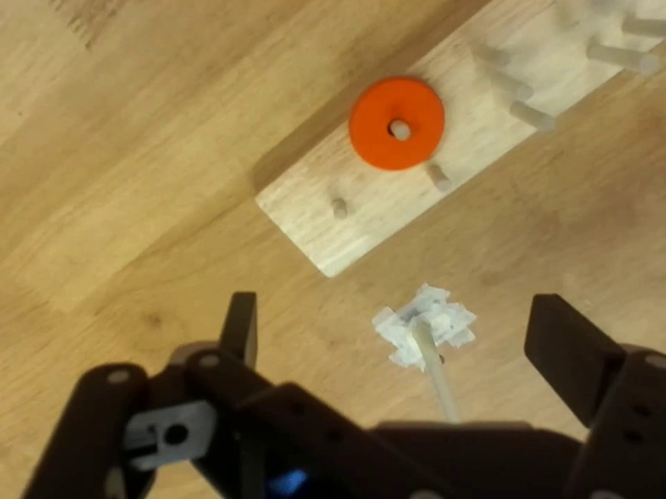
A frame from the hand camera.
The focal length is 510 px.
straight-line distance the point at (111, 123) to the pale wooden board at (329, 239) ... 11 cm
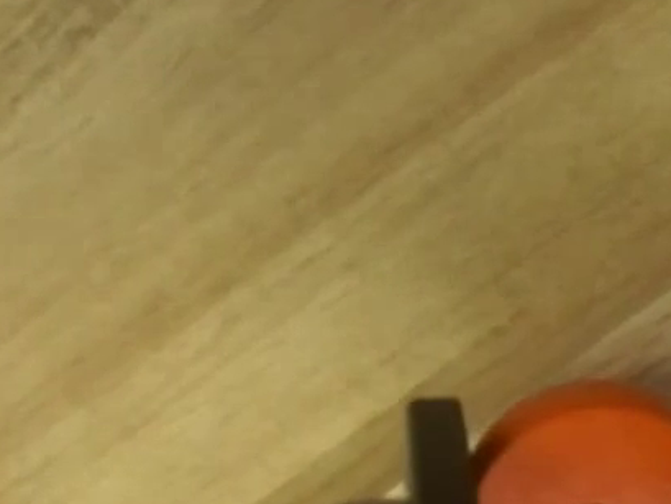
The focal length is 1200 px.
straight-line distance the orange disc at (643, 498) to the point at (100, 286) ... 10 cm
